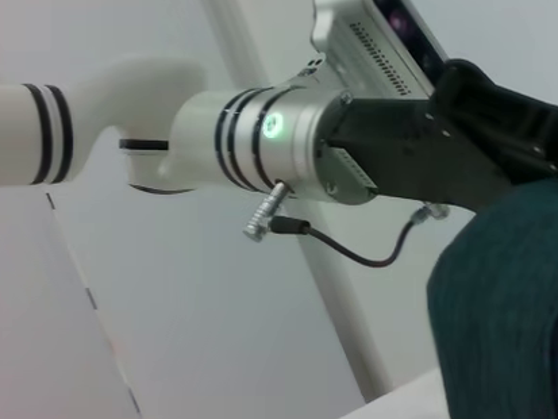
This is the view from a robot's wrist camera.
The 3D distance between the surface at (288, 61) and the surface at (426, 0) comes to 39.1 cm.
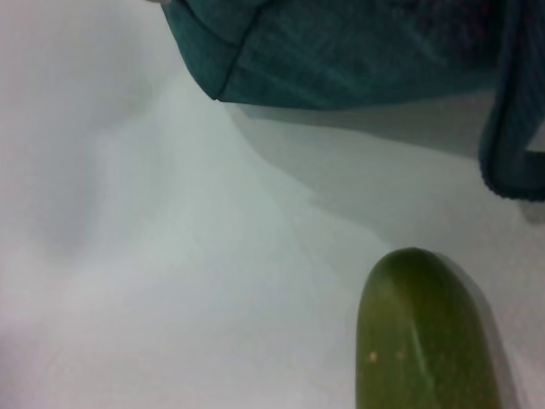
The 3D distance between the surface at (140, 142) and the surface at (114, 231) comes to 3.6 cm.
